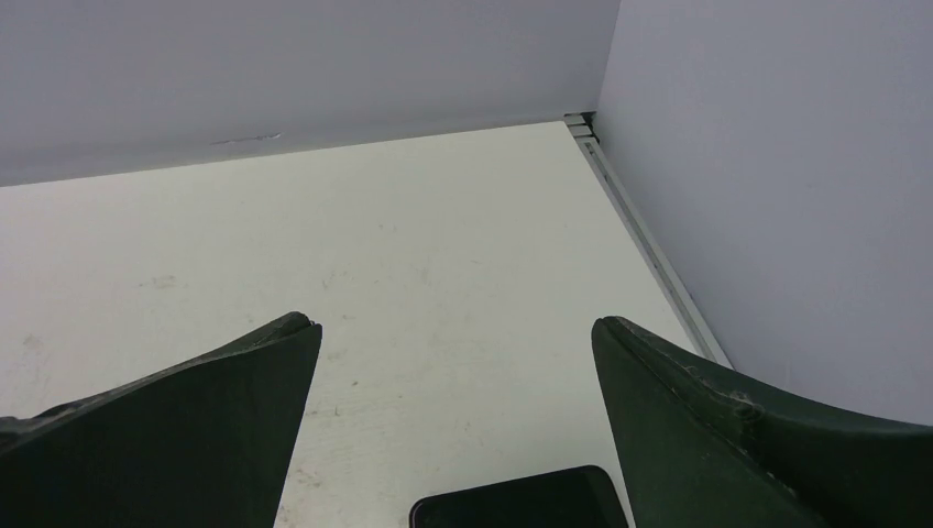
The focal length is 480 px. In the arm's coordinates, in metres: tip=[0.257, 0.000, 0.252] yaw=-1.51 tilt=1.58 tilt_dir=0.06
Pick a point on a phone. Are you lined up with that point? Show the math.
Phone: pixel (561, 499)
Spot straight below the gripper: (465, 519)
Offset right in the picture ~ 0.070 m
Offset up in the picture ~ 0.010 m
Picture right, in the arm's axes = (cos(yaw), sin(yaw)) = (cos(-1.51), sin(-1.51)) = (0.061, -0.998)
Picture up, in the arm's axes = (-sin(yaw), cos(yaw)) = (0.998, 0.061)
Move = offset right * picture right + offset up * picture up = 0.070 * (0.061, -0.998) + 0.010 * (0.998, 0.061) = (0.014, -0.069) m
Goal = tip + move = (0.257, 0.000) + (0.014, -0.069) = (0.271, -0.069) m
Distance to move = sqrt(0.014**2 + (-0.069)**2) = 0.070 m
Lined up (within 0.02 m)? 0.070 >= 0.02, so no
